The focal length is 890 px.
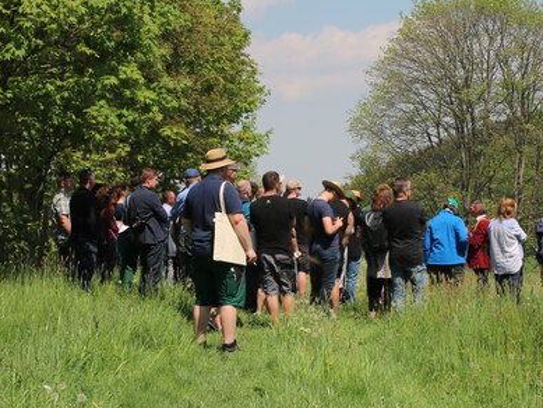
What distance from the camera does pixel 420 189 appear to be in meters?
52.4

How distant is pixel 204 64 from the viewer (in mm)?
25571

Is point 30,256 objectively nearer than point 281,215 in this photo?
No

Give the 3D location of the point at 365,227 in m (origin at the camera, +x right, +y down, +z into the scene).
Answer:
(1.41, 0.34, 13.27)

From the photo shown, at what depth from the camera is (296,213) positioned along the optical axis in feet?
38.0

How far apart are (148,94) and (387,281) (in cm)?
566

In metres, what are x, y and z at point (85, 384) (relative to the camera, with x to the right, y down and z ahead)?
(-1.31, 1.29, 6.52)

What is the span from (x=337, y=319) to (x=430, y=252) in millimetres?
2744

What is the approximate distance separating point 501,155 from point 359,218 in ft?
132

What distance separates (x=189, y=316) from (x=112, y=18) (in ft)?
21.8

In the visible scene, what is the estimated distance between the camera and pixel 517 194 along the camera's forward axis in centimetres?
5283

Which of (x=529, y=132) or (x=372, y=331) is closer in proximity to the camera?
(x=372, y=331)

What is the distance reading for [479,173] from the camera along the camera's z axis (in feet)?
172

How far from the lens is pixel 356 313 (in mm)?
13179

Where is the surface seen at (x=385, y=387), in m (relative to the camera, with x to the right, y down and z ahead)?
(0.96, 1.52, 7.37)

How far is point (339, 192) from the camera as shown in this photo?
1249cm

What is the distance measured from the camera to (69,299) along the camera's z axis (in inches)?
369

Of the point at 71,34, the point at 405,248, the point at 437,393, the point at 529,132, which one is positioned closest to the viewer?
the point at 437,393

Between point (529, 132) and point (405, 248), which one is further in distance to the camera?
point (529, 132)

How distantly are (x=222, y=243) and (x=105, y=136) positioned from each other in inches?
354

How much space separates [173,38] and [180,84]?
882 centimetres

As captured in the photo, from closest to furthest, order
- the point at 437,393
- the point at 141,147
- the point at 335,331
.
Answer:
the point at 437,393 → the point at 335,331 → the point at 141,147

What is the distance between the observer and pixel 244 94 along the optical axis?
93.8 ft
